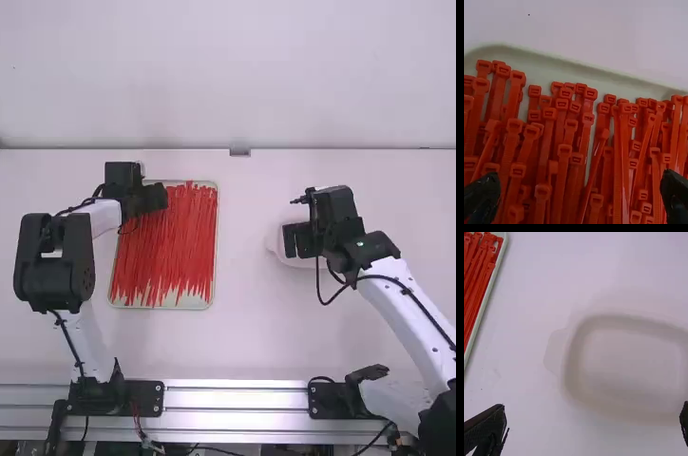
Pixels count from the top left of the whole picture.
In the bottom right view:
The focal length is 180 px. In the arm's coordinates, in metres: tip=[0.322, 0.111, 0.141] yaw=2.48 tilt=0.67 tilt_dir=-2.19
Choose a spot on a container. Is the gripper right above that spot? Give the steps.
Container: at (634, 363)
Going straight down, the gripper lands at: (599, 395)
Gap right in the picture ≈ 0.053 m
Gap up in the picture ≈ 0.045 m
Picture right, in the arm's axes = (cos(yaw), sin(yaw)) = (cos(2.48), sin(2.48)) = (-0.789, 0.614)
Picture up, in the arm's axes = (-sin(yaw), cos(yaw)) = (-0.614, -0.789)
Move = gap right * picture right + gap up * picture up = 0.053 * (-0.789, 0.614) + 0.045 * (-0.614, -0.789) = (-0.069, -0.003) m
New position = tip + move = (0.322, 0.111) + (-0.069, -0.003) = (0.253, 0.108) m
Distance to move = sqrt((-0.069)^2 + (-0.003)^2) = 0.069 m
Lined up (within 0.02 m)? 0.069 >= 0.02, so no
